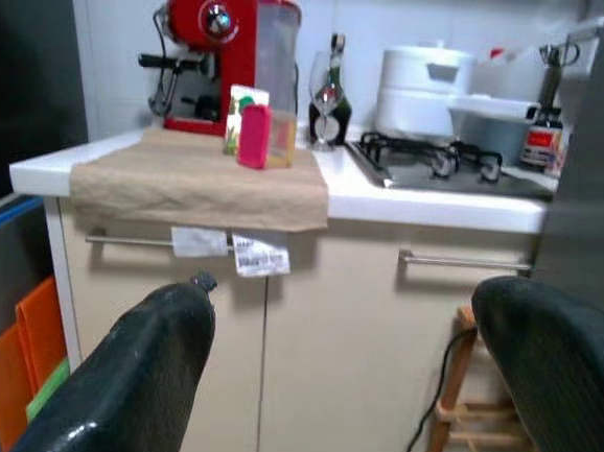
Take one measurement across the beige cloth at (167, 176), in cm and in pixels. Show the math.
Physical span ≈ 32.2 cm
Edges: (72, 170), (326, 188)
Apparent span = √((326 - 72)² + (188 - 170)²) = 255 px
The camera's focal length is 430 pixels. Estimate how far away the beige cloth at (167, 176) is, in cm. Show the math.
Distance from the camera = focal length · physical span / apparent span = 430 · 32.2 / 255 = 54.3 cm
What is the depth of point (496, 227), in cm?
58.4
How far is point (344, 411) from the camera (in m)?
0.712
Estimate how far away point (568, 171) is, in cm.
53.1
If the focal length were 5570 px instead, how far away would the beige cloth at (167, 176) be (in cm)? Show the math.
Distance from the camera = focal length · physical span / apparent span = 5570 · 32.2 / 255 = 703.3 cm
